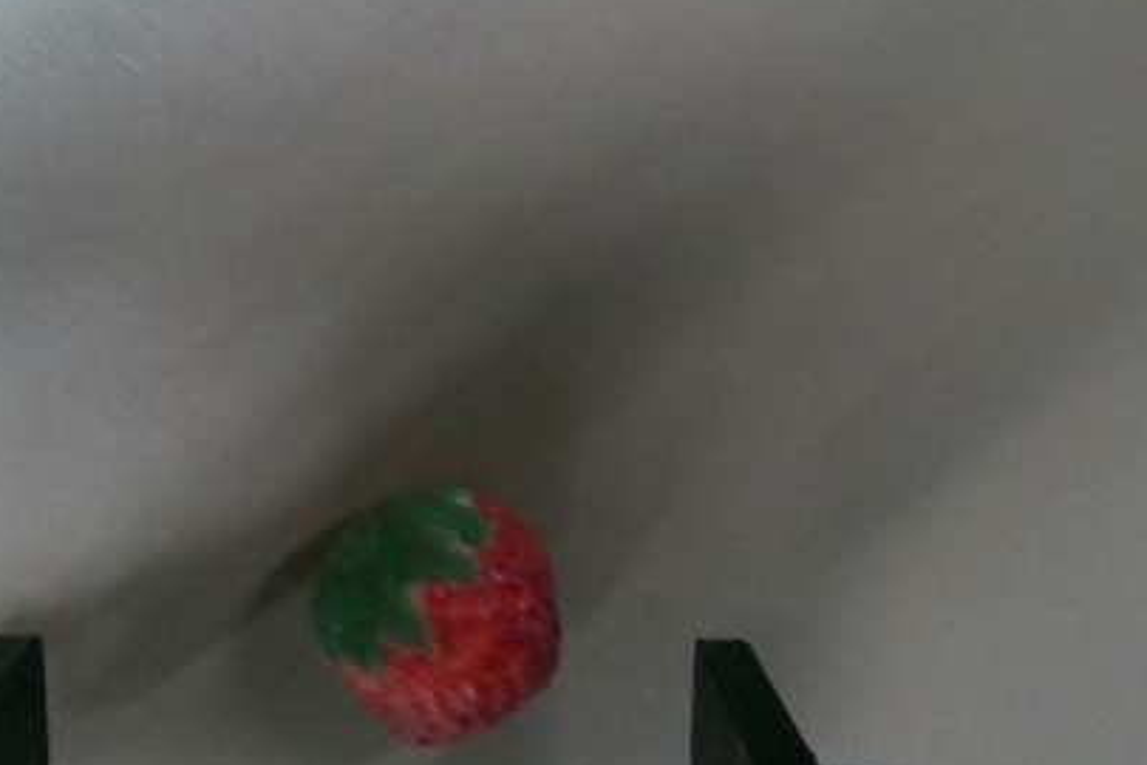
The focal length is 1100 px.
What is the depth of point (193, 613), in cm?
15.0
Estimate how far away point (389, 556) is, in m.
0.145
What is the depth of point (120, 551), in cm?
14.6
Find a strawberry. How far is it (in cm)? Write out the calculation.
Pixel: (437, 619)
Opposite edges: (376, 508), (505, 715)
Size in the image = sqrt((505 - 376)^2 + (715 - 508)^2) = 244 px
Actual size: about 3.2 cm
Distance from the camera = focal length * actual size / size in the image = 1100 * 3.2 / 244 = 14.4 cm
